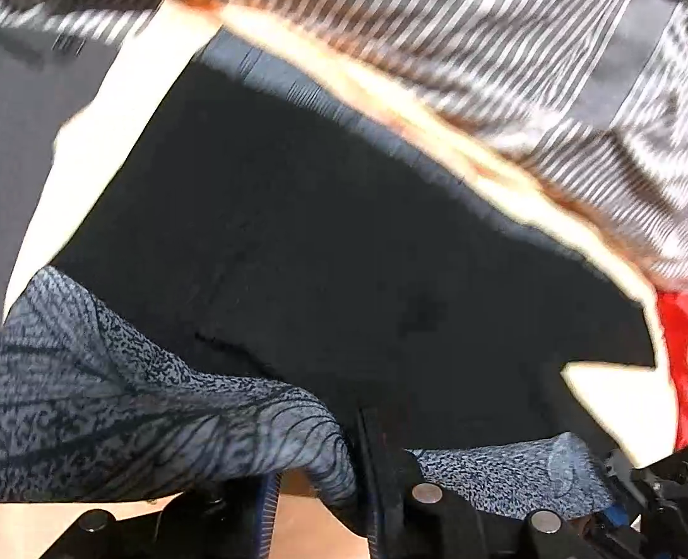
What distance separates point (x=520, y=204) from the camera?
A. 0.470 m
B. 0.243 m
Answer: A
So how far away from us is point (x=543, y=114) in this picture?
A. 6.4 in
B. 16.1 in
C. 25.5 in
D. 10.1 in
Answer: B
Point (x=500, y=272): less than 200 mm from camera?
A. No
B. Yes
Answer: A
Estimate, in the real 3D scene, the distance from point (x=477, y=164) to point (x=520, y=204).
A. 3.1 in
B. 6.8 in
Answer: A
